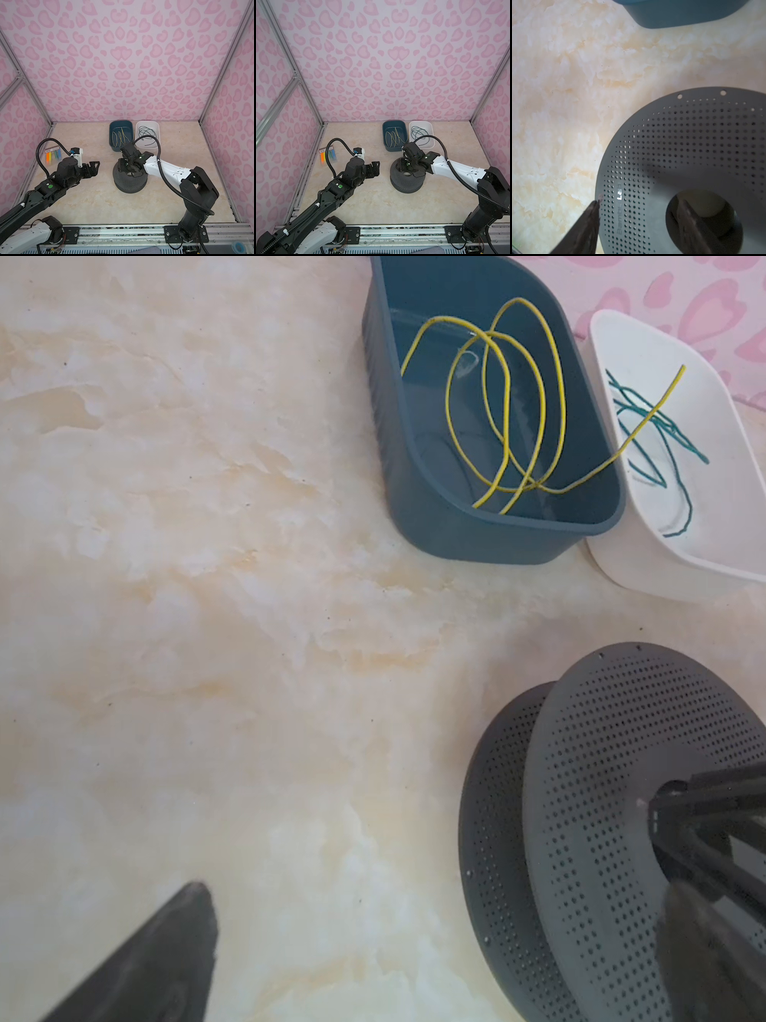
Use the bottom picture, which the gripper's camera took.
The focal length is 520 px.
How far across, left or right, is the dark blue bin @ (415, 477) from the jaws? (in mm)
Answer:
left by 6 mm
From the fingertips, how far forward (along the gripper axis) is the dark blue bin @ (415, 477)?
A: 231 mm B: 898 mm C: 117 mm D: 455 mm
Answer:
A
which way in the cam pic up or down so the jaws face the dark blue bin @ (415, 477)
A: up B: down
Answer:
A
